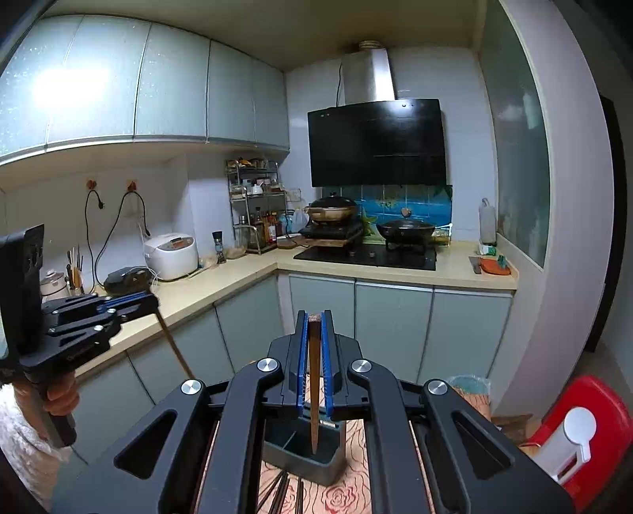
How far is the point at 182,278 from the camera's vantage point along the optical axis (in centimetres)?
111.0

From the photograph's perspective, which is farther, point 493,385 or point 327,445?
point 493,385

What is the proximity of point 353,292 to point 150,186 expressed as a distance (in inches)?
51.79

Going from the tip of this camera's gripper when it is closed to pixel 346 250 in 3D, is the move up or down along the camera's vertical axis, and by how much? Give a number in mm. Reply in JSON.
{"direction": "up", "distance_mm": 84}

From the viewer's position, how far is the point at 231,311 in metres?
1.029

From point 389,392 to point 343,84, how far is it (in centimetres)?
175.3

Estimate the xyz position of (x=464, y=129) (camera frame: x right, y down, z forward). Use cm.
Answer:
(90.5, -78.1, 110.6)

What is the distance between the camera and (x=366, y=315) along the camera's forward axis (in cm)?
113.4

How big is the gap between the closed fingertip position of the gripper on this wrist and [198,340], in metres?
0.913

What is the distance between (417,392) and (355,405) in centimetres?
2.3

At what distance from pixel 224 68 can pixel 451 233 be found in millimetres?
1692

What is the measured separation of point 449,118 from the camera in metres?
1.128

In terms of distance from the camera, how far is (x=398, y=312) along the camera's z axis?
1053 millimetres

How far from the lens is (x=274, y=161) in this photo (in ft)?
5.456

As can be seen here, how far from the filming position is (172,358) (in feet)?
2.439

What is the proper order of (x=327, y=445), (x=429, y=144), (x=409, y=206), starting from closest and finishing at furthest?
(x=327, y=445), (x=429, y=144), (x=409, y=206)

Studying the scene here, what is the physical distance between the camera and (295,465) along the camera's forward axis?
287mm

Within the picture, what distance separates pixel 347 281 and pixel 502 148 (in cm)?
112.8

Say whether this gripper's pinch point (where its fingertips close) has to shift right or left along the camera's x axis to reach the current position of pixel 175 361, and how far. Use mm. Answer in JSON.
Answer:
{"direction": "left", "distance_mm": 524}

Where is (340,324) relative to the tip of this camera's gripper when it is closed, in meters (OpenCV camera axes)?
(0.135, 0.296, 1.088)

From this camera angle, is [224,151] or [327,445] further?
[224,151]

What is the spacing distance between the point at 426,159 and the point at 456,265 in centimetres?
61.1

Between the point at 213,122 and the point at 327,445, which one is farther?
the point at 213,122

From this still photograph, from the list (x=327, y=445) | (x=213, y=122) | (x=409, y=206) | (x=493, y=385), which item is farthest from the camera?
(x=409, y=206)

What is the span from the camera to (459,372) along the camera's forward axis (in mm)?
972

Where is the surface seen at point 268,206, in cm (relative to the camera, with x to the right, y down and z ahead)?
(-31.6, -36.9, 164.8)

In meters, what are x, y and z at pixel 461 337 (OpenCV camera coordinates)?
(0.677, 0.357, 0.930)
